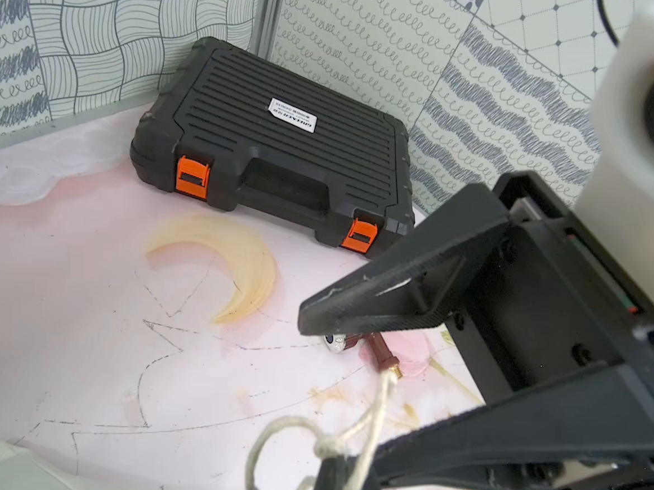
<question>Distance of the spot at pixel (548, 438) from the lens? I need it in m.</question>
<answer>The depth is 0.09 meters.</answer>
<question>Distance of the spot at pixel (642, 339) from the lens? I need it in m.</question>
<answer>The depth is 0.10 meters.</answer>
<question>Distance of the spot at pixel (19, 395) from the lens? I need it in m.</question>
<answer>The depth is 0.33 meters.</answer>
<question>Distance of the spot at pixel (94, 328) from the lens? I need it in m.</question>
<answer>The depth is 0.38 meters.</answer>
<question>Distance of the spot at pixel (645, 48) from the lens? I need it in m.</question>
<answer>The depth is 0.07 meters.</answer>
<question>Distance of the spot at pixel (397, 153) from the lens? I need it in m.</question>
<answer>The depth is 0.61 meters.</answer>
